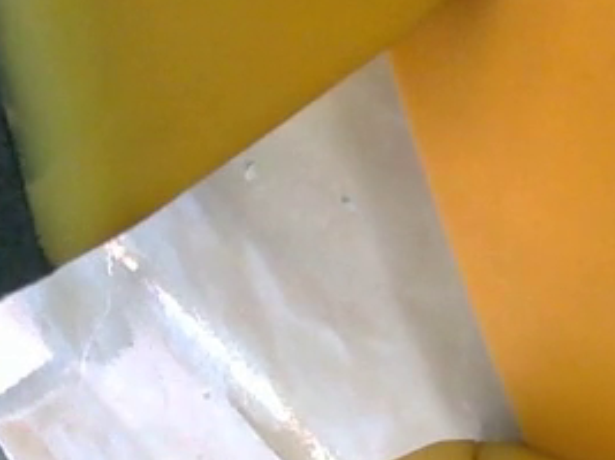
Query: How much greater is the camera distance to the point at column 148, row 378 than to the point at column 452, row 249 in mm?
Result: about 64 mm
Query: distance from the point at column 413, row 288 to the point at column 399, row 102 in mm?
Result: about 20 mm
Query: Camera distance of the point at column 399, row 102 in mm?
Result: about 87 mm
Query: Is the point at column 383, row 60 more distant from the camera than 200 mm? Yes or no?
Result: no
